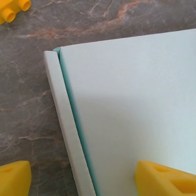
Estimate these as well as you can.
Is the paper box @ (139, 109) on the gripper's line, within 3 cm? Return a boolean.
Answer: false
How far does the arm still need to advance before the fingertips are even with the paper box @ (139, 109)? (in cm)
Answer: approx. 2.1 cm
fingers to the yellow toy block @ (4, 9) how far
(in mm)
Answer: approx. 122 mm
